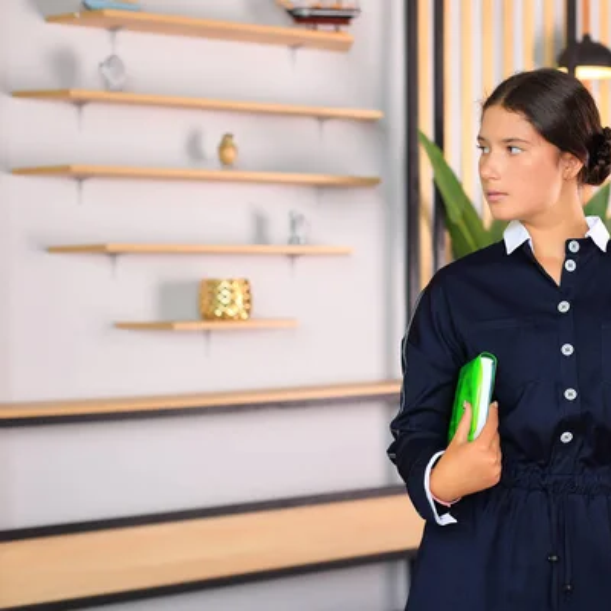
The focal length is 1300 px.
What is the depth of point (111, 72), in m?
3.584
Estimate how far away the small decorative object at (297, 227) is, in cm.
392.6
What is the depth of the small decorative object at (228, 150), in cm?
377.5
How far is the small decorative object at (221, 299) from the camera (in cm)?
373.6
